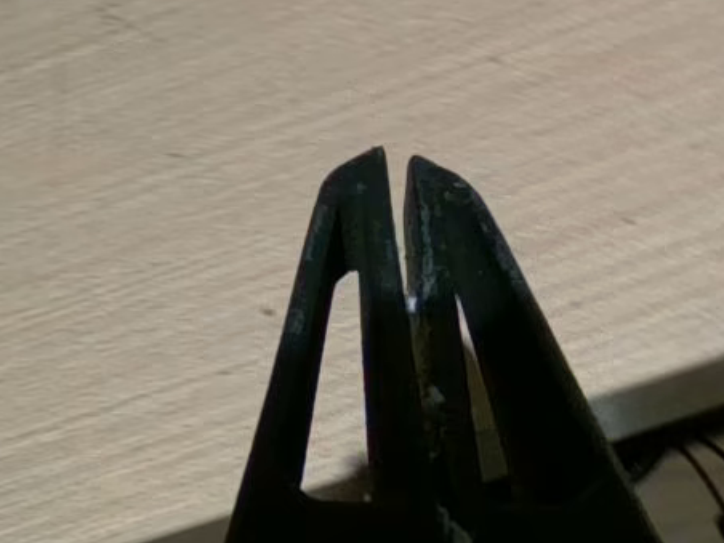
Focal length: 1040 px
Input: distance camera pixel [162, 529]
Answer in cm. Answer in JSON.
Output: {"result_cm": 24.1}
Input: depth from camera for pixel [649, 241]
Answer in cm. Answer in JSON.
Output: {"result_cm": 25.2}
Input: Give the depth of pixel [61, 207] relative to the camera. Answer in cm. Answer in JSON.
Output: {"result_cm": 28.8}
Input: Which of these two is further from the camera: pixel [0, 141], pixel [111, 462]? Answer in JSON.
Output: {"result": "pixel [0, 141]"}
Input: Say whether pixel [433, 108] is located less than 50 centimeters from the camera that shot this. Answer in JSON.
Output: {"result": true}
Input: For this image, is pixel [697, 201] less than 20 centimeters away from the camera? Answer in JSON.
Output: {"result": false}
